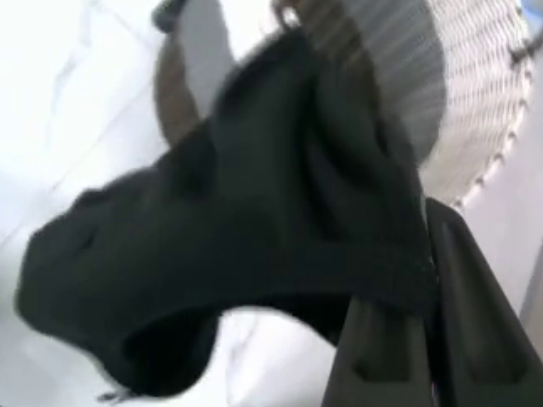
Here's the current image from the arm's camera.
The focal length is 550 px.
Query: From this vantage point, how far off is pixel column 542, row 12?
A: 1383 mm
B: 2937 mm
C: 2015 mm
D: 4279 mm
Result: A
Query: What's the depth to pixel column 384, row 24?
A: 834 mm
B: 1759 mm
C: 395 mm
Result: A
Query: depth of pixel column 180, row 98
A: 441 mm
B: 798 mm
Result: B
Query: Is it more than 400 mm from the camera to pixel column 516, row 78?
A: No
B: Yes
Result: B
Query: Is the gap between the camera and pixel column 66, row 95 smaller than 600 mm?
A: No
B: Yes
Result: A
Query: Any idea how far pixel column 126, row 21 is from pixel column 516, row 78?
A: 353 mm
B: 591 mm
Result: B
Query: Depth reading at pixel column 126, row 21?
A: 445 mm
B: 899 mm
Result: B
